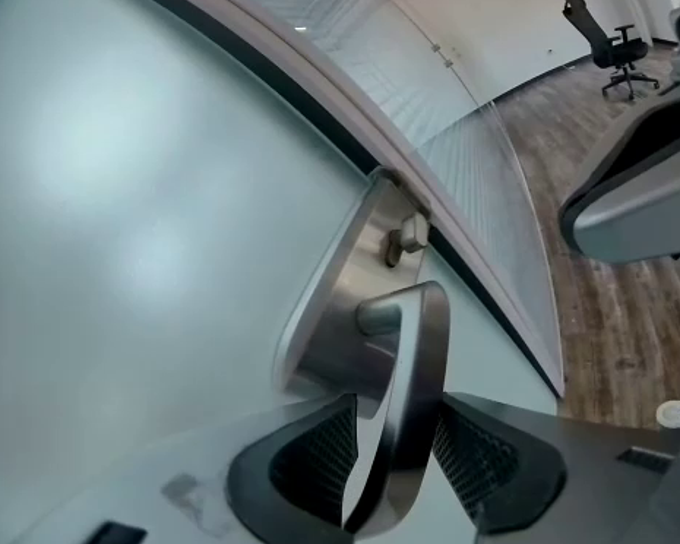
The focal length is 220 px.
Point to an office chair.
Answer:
[610, 46]

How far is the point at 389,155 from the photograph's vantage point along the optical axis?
0.191 metres

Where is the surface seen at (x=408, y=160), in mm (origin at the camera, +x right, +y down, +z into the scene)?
(65, -115, 204)

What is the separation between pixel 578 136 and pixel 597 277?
1.437 meters

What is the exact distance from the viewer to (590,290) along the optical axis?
1.869 ft

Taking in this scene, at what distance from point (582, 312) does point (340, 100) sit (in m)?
1.113

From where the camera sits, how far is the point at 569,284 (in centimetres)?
66.6

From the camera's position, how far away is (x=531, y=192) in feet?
3.773

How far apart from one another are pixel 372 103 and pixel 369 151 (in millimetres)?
62

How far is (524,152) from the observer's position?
1.430 meters

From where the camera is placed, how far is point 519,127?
1.688m

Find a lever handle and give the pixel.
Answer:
(417, 338)

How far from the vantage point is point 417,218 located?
141mm

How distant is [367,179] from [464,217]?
5.58 inches

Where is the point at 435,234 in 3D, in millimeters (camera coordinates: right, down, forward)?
(102, -42, 224)

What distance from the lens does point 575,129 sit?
3.363ft
